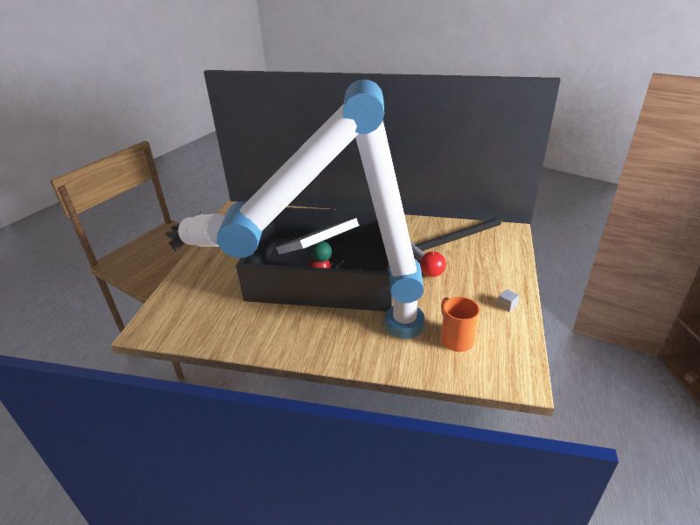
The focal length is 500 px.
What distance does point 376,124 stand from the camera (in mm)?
907

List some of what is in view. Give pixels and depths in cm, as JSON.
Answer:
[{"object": "hammer", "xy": [452, 237], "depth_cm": 153.0}, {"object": "block", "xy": [507, 300], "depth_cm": 126.7}, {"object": "ball", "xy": [321, 251], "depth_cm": 132.4}]

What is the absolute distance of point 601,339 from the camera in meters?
2.237

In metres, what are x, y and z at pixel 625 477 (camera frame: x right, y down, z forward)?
(0.947, 0.740, 1.730)

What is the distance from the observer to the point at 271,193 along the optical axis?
0.910m

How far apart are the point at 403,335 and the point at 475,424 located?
90.8cm

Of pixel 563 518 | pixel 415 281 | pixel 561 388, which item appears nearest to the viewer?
pixel 563 518

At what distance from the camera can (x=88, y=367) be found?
2240mm

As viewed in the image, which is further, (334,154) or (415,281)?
(415,281)

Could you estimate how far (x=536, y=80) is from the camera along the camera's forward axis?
54.81 inches

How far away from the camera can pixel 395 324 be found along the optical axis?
121.5 cm

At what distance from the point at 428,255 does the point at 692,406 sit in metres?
1.375

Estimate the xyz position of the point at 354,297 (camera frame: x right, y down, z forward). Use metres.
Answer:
(0.012, 0.091, 1.293)

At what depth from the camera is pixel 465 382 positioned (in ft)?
3.637

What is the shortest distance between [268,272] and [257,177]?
599 millimetres

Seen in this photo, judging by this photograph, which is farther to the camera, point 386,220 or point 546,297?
point 546,297

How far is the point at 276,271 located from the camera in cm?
127.9

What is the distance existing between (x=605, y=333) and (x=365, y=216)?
54.37 inches
